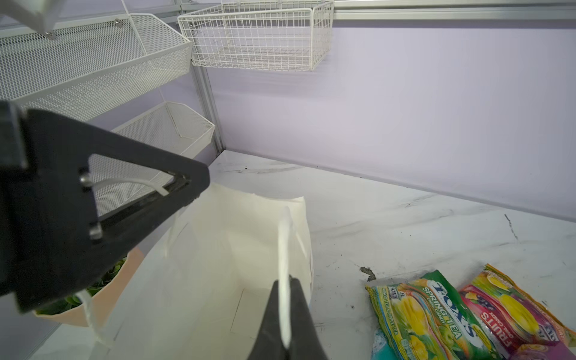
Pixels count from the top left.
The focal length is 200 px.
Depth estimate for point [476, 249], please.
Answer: Its depth is about 44 centimetres.
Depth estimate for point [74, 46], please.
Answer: Its depth is about 34 centimetres.
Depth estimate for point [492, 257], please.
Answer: Its depth is about 43 centimetres.
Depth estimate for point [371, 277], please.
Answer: Its depth is about 41 centimetres.
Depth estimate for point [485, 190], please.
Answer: Its depth is about 53 centimetres.
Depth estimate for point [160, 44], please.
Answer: Its depth is about 41 centimetres.
